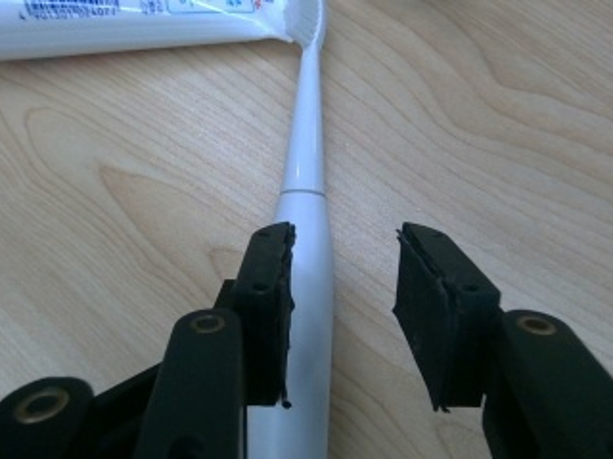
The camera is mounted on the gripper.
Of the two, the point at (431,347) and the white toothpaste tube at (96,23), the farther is the white toothpaste tube at (96,23).
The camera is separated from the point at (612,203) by 14.7 cm.
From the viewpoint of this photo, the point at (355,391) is 14.1 cm away.
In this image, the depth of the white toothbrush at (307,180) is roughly 14.9 cm.
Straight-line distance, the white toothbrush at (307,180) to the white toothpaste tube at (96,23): 9.6 cm.
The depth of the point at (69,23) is 15.0 cm.
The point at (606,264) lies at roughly 14.3 cm from the camera.
